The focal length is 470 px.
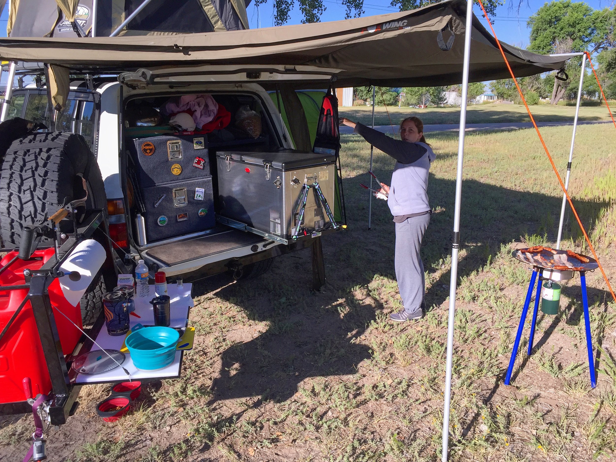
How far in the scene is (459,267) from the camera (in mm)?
5504

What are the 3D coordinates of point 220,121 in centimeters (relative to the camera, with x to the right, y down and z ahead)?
(-80, -100, 426)

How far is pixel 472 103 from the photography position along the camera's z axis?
55.8 meters

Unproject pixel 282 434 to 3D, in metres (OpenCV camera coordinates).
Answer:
(-0.16, 1.23, 2.82)

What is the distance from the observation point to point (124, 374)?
7.53 ft

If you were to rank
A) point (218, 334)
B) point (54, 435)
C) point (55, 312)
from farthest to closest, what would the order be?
point (218, 334), point (54, 435), point (55, 312)

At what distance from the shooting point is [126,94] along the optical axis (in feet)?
11.4

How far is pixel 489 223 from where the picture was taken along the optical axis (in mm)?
7122

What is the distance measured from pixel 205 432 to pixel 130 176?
203 centimetres

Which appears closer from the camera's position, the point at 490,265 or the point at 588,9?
the point at 490,265

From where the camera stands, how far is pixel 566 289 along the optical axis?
4723mm

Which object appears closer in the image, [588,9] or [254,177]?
[254,177]

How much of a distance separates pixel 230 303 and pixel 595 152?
13.1m

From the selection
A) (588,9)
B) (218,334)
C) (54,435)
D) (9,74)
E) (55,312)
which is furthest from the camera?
(588,9)

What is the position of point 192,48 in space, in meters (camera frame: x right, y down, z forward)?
(-0.68, -1.08, 2.76)

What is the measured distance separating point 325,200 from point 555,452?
7.59 ft

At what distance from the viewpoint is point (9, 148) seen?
2.94 meters

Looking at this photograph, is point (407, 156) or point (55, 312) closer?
point (55, 312)

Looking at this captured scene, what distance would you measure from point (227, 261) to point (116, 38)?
5.72ft

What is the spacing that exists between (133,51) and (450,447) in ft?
9.84

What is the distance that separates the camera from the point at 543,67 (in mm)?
4364

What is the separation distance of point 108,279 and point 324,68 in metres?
2.53

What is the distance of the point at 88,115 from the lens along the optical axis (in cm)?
344
